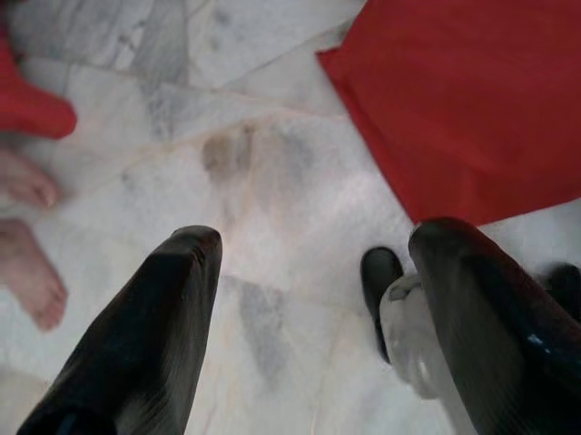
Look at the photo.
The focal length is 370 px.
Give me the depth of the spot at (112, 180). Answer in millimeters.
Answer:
About 703 mm.
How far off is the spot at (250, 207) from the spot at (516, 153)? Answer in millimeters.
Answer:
Somewhere around 417 mm.
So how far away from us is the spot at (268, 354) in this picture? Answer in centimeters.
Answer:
Approximately 64.7 cm.
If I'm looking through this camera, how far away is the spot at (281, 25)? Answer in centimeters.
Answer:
The depth is 65.0 cm.
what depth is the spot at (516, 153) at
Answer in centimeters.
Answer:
Close to 37.4 cm.
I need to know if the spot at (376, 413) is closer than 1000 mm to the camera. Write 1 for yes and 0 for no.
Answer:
1
